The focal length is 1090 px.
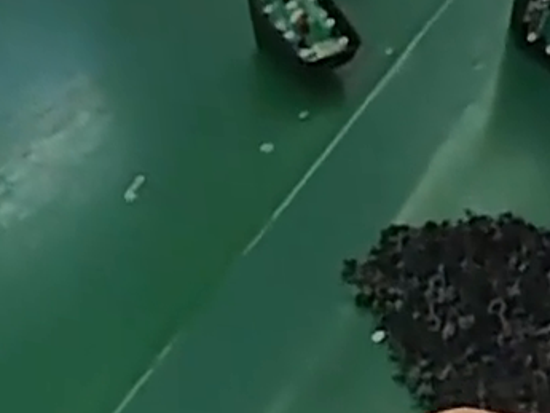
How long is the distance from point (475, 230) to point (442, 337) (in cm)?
6.5

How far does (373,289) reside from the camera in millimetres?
448

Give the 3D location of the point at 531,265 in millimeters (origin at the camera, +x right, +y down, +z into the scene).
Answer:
(109, 25, 456)

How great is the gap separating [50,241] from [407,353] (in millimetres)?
516

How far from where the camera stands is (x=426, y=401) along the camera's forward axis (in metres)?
0.412

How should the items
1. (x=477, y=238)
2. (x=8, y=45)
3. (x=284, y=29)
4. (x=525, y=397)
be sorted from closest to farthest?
(x=525, y=397) < (x=477, y=238) < (x=284, y=29) < (x=8, y=45)

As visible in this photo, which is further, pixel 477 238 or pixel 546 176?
pixel 546 176

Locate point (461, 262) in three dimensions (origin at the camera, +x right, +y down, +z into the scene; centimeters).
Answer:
(7.8, 2.4, 45.4)

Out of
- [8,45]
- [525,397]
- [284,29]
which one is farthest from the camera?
[8,45]

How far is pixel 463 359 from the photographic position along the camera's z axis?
0.415m

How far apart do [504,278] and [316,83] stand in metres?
0.183

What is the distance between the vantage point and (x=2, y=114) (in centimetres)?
89.8

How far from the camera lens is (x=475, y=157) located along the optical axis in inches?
20.71

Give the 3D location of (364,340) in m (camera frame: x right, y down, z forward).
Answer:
(0.036, 0.054, 0.440)

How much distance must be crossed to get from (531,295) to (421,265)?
0.047 meters

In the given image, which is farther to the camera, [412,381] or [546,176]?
[546,176]

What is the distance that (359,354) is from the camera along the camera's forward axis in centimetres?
43.8

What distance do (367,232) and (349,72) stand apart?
0.091 meters

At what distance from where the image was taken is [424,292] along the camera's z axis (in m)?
0.438

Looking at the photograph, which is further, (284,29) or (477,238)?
(284,29)

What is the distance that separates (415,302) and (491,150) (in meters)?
0.124

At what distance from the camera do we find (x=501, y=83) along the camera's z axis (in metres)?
0.536

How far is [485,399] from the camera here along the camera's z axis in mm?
406
